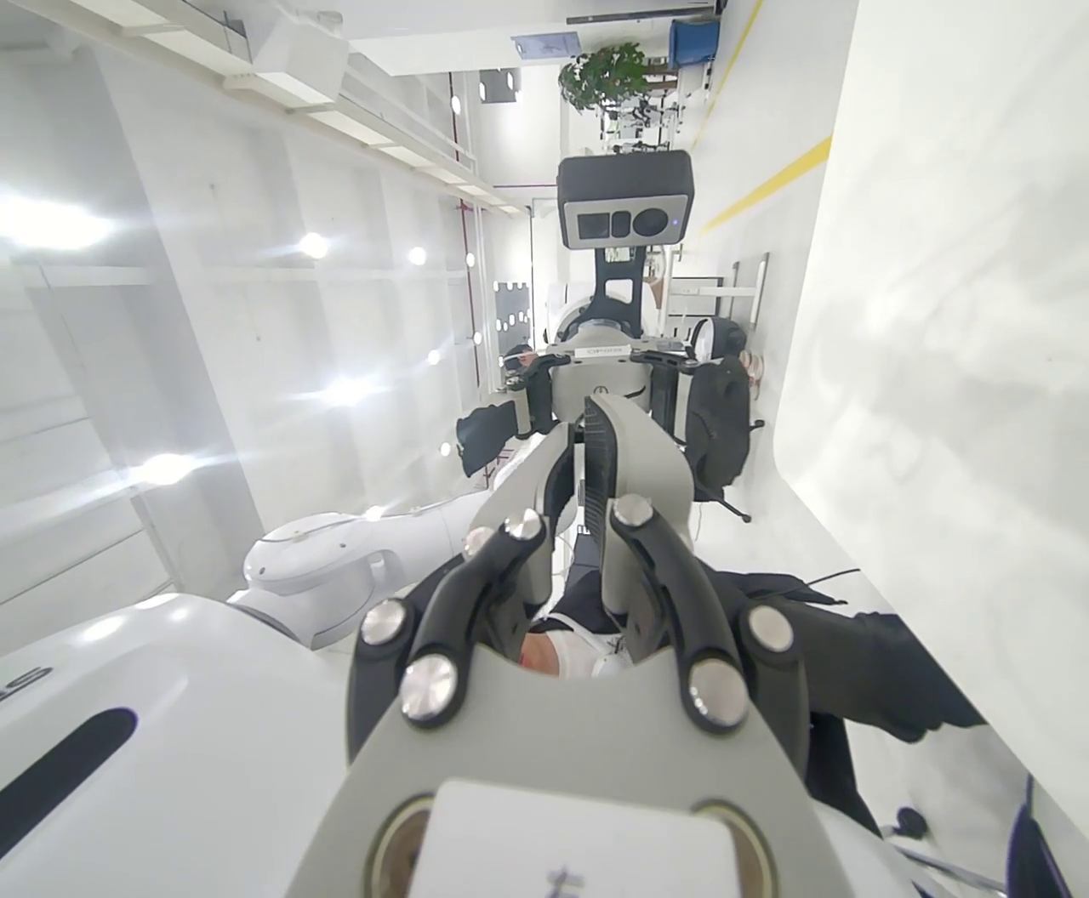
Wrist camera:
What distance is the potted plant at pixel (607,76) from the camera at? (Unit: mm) Estimated at 4443 millimetres.
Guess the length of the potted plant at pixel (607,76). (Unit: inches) around 42.4 inches
